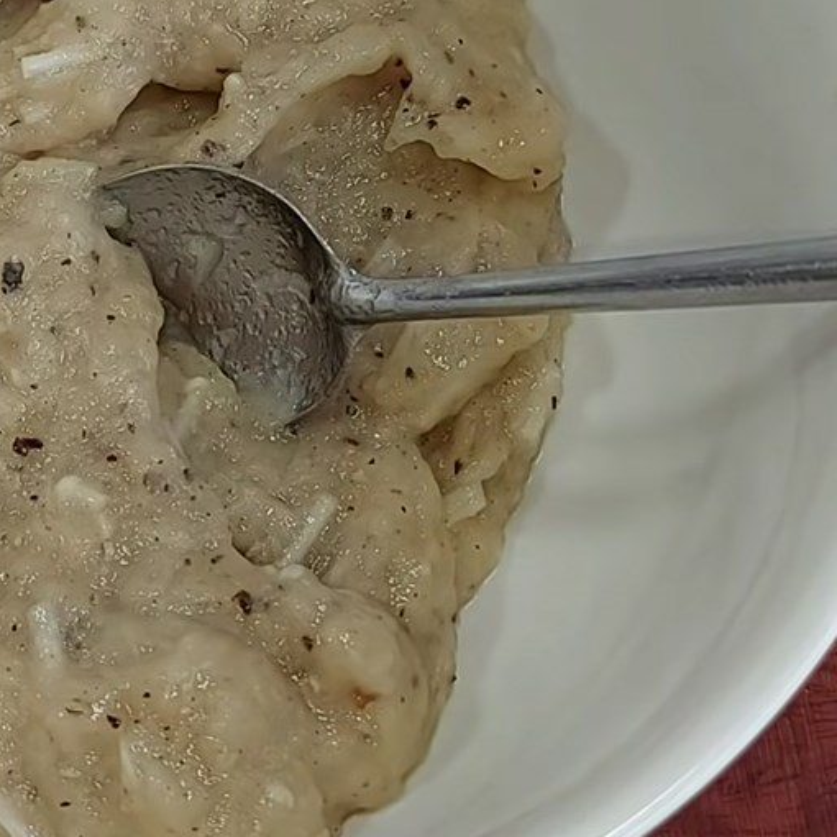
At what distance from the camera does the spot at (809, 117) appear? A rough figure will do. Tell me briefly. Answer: Somewhere near 28 cm.
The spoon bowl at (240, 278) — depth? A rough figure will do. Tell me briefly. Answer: I'd estimate 30 cm.
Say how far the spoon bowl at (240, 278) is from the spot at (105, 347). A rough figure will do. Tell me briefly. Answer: Roughly 2 cm in a straight line.
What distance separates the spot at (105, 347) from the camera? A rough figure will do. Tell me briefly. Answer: 29 cm or so.
